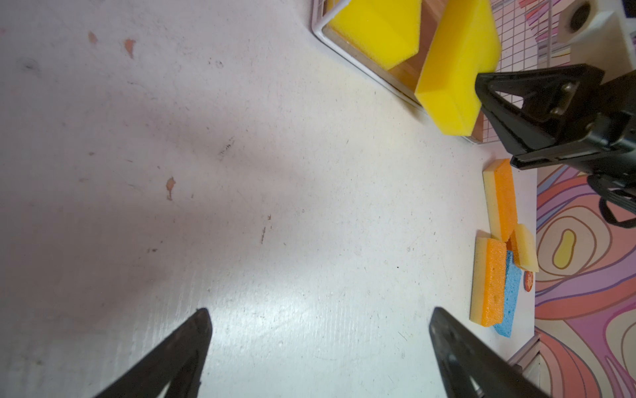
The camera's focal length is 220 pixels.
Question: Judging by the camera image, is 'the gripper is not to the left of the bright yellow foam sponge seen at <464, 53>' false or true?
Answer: false

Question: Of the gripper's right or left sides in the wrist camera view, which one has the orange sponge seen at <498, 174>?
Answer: right

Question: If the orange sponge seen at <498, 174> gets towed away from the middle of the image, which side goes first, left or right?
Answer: right

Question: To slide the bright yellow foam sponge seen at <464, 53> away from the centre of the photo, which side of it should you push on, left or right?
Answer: left

